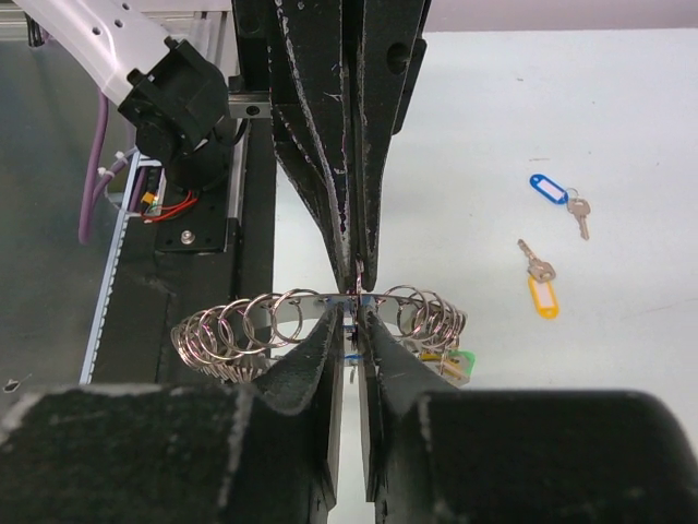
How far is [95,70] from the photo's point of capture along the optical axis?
33.9cm

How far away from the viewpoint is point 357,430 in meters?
0.37

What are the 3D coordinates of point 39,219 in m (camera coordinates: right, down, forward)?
(-0.341, -0.048, 0.457)

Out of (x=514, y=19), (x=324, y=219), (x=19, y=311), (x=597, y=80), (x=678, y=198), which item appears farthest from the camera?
(x=514, y=19)

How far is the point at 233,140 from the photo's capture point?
0.48 metres

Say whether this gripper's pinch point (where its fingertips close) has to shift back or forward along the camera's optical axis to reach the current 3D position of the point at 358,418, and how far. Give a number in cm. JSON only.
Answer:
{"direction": "forward", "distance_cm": 22.2}

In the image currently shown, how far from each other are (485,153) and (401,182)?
0.371ft

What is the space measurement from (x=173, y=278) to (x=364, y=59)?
354 millimetres

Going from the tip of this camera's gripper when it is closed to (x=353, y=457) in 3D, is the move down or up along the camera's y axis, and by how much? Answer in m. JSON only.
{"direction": "down", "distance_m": 0.146}

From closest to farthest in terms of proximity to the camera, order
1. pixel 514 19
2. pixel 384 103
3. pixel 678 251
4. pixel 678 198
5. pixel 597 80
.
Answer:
pixel 384 103 → pixel 678 251 → pixel 678 198 → pixel 597 80 → pixel 514 19

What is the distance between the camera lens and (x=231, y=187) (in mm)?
476

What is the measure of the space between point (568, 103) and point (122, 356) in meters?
0.60

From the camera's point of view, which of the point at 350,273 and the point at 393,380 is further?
the point at 350,273

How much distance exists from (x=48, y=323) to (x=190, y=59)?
28.1 cm

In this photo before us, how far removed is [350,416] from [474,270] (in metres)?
0.19

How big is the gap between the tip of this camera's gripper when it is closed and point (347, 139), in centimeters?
5.9

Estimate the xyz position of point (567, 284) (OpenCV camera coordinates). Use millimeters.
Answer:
(218, 20, 433)

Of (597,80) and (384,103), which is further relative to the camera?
(597,80)

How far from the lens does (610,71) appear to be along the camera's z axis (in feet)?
1.90

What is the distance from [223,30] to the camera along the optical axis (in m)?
0.60

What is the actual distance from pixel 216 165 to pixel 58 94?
10.80 inches

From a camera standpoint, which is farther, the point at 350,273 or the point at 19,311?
the point at 19,311

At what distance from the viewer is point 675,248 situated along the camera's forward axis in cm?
45.4

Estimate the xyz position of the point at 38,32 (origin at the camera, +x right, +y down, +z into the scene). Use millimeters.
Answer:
(-433, -319, 581)

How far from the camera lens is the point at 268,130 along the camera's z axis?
1.733 ft

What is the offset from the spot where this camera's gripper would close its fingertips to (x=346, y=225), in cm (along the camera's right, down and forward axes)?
(-0.1, -3.1, 0.1)

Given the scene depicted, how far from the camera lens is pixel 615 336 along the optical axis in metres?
0.41
